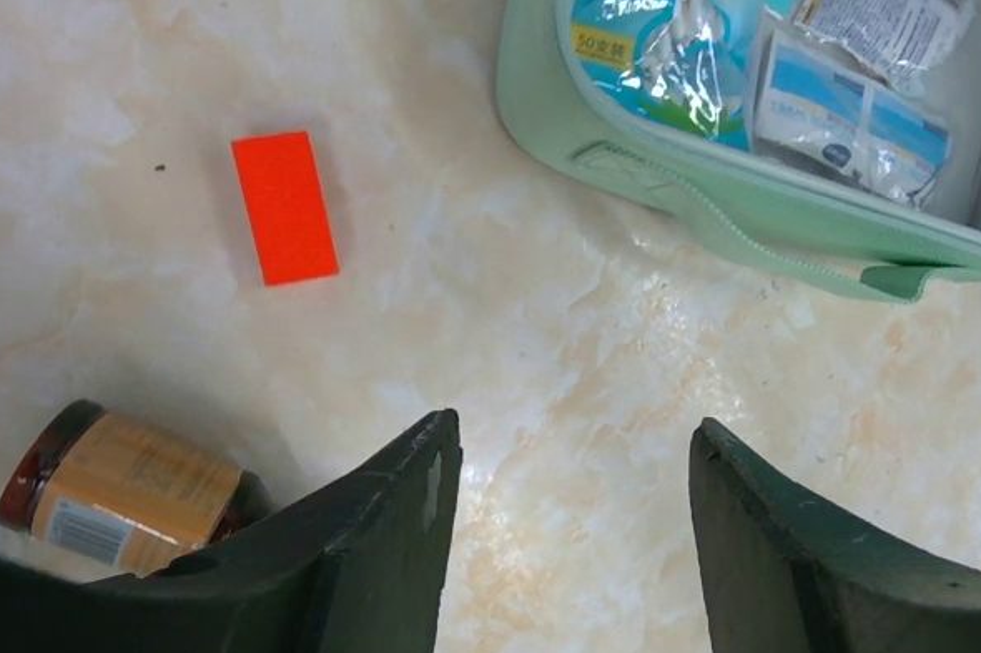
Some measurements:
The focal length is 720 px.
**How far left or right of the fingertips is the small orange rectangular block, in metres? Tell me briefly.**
Approximately 0.099 metres to the left.

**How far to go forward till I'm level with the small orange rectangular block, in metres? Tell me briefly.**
That'd be 0.120 metres.

